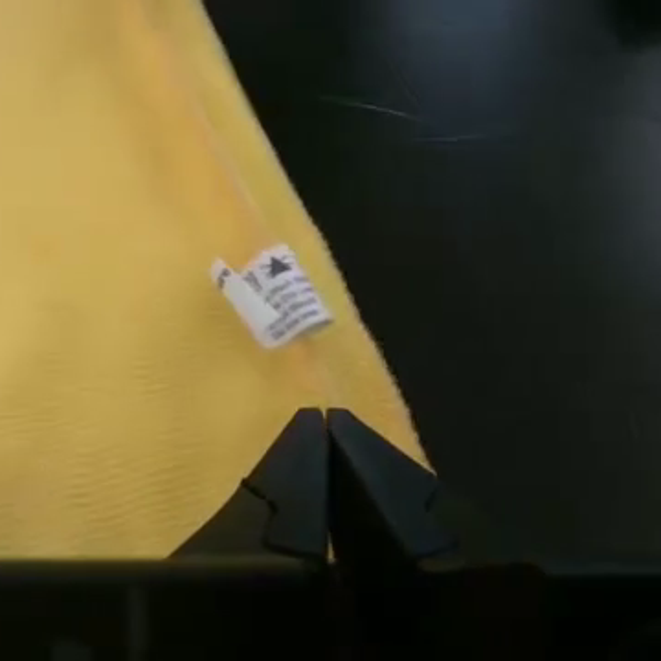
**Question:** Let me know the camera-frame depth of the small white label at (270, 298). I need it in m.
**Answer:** That's 0.134 m.

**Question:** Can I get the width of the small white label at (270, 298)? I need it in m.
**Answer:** Approximately 0.018 m.

